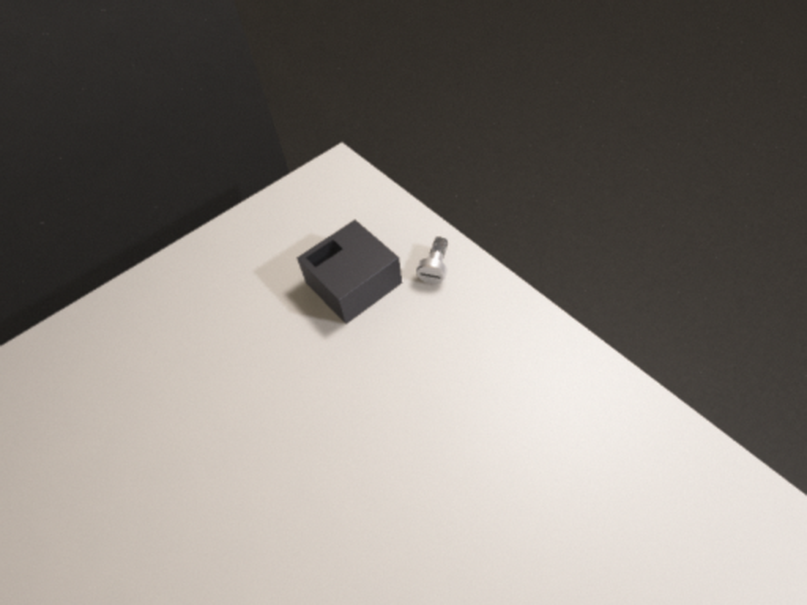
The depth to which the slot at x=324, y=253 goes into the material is 0.03 m.
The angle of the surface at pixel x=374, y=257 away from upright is 90°.
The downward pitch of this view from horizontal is 55°.
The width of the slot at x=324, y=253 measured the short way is 0.02 m.
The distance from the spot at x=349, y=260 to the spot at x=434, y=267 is 0.10 m.
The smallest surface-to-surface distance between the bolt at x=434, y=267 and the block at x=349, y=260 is 0.02 m.
